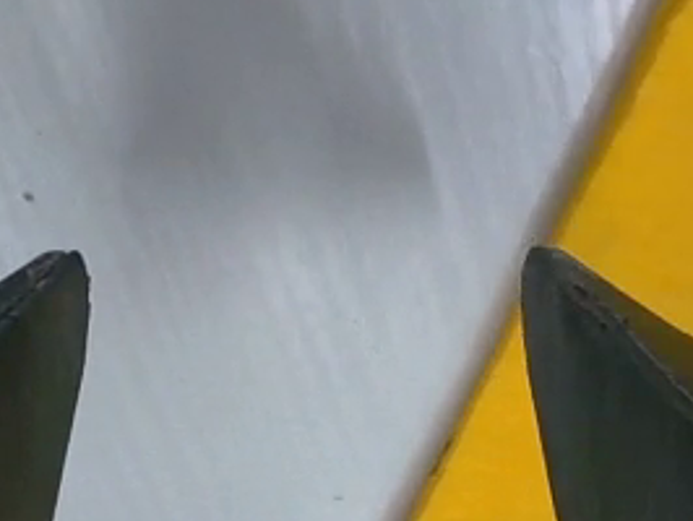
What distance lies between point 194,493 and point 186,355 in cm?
2.9

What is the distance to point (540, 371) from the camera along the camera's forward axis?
0.142 metres

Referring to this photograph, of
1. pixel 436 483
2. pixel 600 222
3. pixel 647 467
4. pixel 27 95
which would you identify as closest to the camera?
pixel 647 467

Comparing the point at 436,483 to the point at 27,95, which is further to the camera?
the point at 436,483

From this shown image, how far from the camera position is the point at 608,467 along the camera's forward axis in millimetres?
112

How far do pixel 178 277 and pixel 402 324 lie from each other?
0.130ft

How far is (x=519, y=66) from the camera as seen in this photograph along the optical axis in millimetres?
161

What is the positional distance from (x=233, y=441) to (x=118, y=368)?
0.025 metres

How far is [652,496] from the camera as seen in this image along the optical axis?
0.098 meters

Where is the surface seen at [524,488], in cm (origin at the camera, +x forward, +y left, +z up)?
(19.8, -3.3, -4.2)

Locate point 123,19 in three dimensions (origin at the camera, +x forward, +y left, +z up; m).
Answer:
(0.150, 0.034, 0.037)

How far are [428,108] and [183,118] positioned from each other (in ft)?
0.128

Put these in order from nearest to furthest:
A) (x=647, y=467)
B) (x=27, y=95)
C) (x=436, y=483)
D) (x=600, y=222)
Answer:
(x=647, y=467) < (x=27, y=95) < (x=600, y=222) < (x=436, y=483)

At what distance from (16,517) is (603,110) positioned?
107 mm

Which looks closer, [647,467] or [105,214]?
[647,467]

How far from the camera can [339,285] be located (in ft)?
0.572

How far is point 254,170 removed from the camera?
16.3cm

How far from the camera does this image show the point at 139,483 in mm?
188

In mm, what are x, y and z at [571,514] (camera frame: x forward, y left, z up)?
(127, -27, -30)

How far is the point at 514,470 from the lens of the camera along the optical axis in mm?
196

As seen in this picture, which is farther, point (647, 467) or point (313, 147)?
point (313, 147)

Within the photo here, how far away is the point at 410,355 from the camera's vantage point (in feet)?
0.597

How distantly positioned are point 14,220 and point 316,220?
0.049 meters
